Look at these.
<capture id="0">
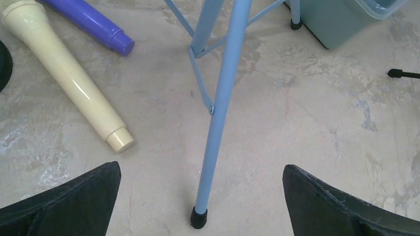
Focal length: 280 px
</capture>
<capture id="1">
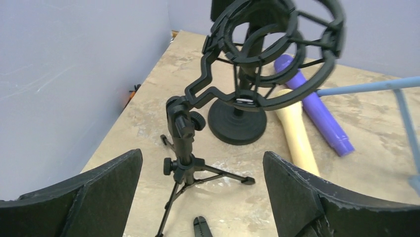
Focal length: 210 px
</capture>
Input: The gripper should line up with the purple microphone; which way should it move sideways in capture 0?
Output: left
